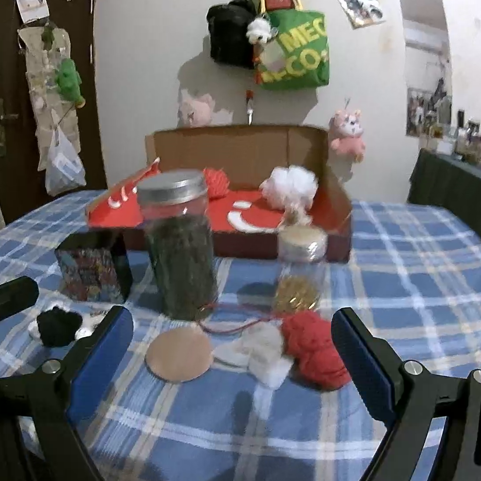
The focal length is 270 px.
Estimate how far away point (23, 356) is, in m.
0.18
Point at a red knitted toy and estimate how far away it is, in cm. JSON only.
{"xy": [307, 333], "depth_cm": 18.3}
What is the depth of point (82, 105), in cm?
118.5
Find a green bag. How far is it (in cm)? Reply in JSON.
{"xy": [294, 61], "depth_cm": 93.2}
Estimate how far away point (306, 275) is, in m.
0.21
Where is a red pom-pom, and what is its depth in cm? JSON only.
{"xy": [216, 178], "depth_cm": 48.9}
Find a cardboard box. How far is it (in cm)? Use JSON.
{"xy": [248, 152], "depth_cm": 52.1}
